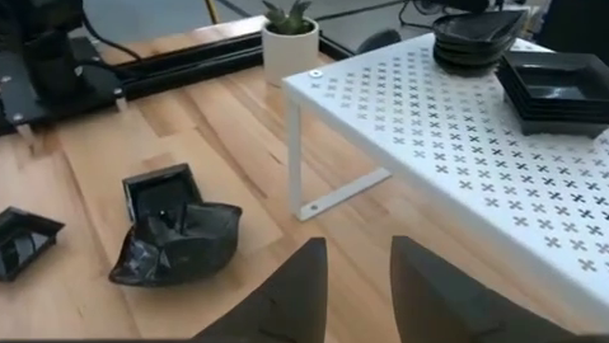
The camera is separated from pixel 313,112 by 282 mm.
Weighing pixel 544,1 against pixel 478,277 for camera distance, the nearer is pixel 478,277.
Pixel 352,175 is at a depth of 430 mm.
The distance from pixel 478,277 to pixel 188,14 is 3255 mm.
Comparing how far pixel 188,14 and pixel 169,165 are from the camera, the farther is pixel 188,14.
As the crow flies, pixel 603,196 to pixel 313,112 is 175 mm.
